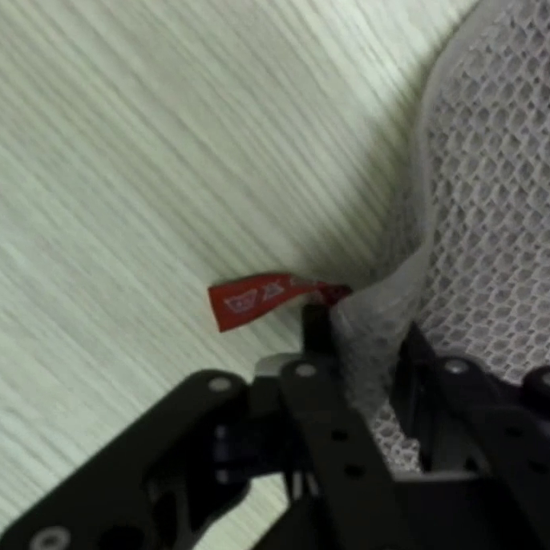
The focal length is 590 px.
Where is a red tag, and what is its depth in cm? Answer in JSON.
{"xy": [246, 297], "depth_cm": 16.2}
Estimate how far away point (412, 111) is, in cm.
15.5
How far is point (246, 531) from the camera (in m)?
0.192
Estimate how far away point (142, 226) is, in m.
0.158
